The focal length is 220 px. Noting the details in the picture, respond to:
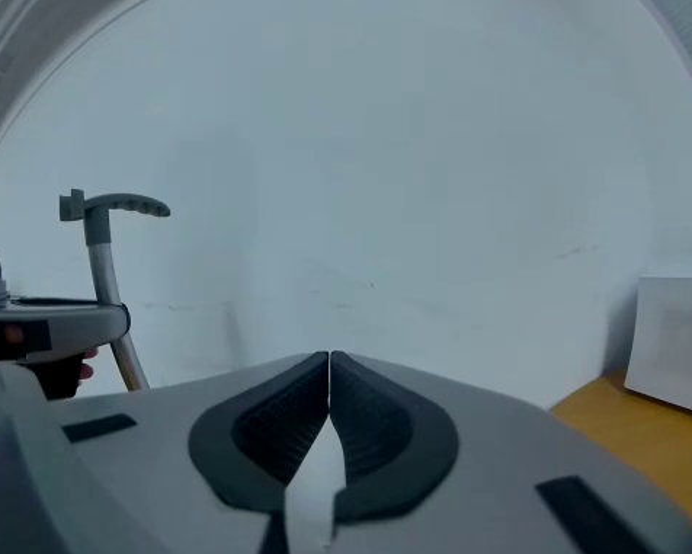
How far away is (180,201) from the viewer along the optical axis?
10.82 inches

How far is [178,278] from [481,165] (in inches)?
19.52

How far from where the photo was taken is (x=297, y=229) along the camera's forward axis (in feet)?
0.93

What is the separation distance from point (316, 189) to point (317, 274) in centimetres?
11.4

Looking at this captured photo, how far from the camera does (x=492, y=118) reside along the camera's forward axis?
0.27 metres

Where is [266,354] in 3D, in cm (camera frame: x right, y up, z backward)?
(-11.1, -11.1, -29.6)

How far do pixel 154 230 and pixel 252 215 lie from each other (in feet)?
0.59

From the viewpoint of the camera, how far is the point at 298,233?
28.3cm

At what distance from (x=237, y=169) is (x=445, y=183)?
0.30 meters

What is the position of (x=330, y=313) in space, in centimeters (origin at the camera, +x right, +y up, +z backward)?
(-2.0, -4.9, -29.2)

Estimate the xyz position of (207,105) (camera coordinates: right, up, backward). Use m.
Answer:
(-0.233, 0.283, -0.261)

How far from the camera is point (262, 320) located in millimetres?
292

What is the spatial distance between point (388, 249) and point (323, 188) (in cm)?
12.1

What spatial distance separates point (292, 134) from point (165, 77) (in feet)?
1.13

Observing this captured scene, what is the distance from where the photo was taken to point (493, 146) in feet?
0.91

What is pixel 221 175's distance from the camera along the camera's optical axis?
273 mm

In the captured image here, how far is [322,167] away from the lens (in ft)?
0.91

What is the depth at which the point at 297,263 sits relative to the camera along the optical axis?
0.940ft
